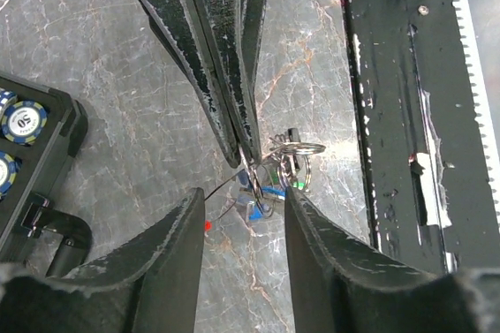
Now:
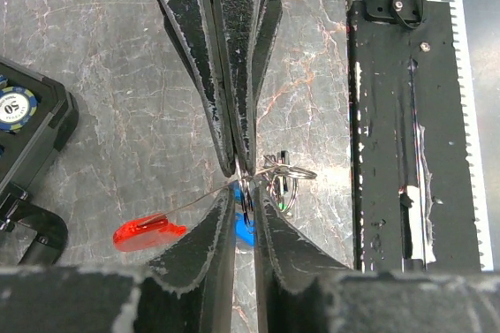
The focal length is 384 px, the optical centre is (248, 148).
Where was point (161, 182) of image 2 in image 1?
[173, 176]
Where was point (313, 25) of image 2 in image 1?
[306, 2]
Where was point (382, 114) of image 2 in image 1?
[384, 84]
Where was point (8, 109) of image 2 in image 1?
[21, 123]
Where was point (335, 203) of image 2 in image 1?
[345, 178]
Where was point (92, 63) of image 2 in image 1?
[95, 68]
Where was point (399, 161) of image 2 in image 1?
[406, 129]
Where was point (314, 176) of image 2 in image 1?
[323, 149]
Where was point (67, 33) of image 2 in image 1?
[68, 42]
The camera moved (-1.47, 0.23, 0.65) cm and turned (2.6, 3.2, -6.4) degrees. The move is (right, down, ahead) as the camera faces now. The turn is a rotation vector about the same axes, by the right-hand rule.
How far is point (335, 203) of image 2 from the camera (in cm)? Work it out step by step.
Match in image 1: (345, 178)
Lens distortion: small
Without the rotation = (345, 178) rotated by (-2.6, -3.2, 6.4) degrees = (318, 204)
Parallax in x = 318 − 335 = -17 px
Pixels from centre = 318 − 248 = 70 px
Depth = (focal length × move right − pixels from centre × move ahead) / parallax = (384 × (-1.47) − 70 × 0.65) / (-17) = (-564.48 − 45.5) / (-17) = -609.98 / (-17) = 35.9 cm
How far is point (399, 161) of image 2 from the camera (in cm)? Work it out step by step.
Match in image 1: (406, 129)
Lens distortion: small
Without the rotation = (406, 129) rotated by (-2.6, -3.2, 6.4) degrees = (382, 163)
Parallax in x = 382 − 399 = -17 px
Pixels from centre = 382 − 248 = 134 px
Depth = (focal length × move right − pixels from centre × move ahead) / parallax = (384 × (-1.47) − 134 × 0.65) / (-17) = (-564.48 − 87.1) / (-17) = -651.58 / (-17) = 38.3 cm
